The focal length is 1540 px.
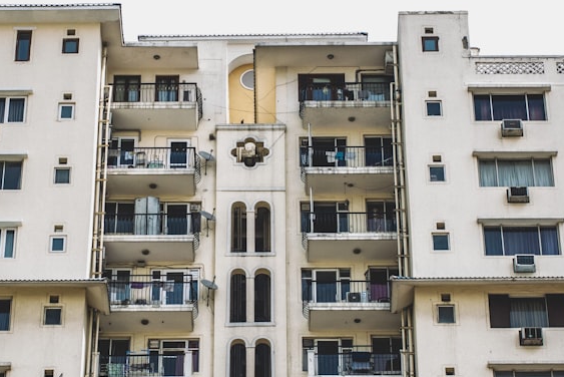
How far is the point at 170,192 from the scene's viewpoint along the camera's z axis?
5321 cm

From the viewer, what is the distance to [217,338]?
5091cm

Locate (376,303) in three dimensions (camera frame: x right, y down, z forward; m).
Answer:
(3.07, 3.74, 50.27)

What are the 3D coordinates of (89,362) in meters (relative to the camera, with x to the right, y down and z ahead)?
(-6.14, 5.55, 48.97)

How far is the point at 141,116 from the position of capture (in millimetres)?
53944

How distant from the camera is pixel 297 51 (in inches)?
2150

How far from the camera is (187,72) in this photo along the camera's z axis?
2192 inches

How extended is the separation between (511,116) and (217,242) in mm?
10830

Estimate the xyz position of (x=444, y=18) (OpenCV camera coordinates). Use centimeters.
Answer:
(567, -594, 5376)

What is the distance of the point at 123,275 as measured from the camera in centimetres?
5216

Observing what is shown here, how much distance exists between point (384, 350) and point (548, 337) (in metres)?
5.81

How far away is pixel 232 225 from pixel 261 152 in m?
2.87

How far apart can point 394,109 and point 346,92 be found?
203cm

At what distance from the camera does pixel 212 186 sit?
176 feet

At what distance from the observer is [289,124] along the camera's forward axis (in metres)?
54.6

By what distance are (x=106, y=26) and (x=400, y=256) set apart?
13.1m

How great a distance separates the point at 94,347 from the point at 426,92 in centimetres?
1406

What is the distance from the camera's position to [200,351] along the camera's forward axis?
5087cm
